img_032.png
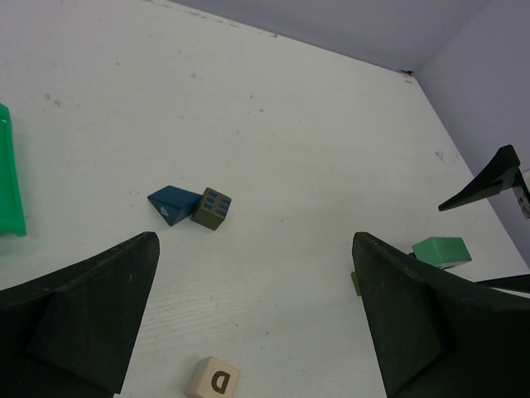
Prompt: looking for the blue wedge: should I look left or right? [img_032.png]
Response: Left.

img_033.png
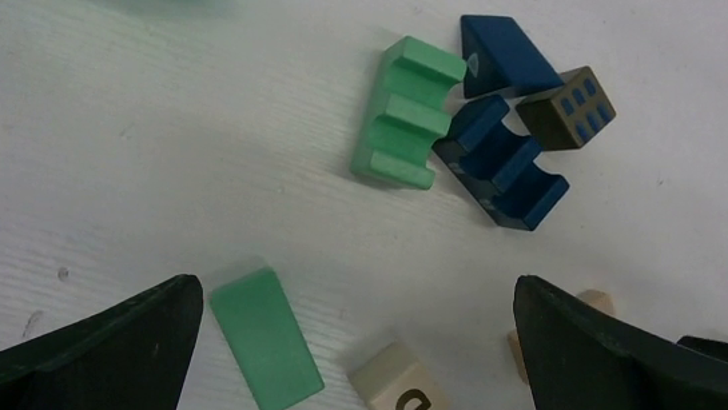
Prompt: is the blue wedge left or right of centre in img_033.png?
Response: Right.

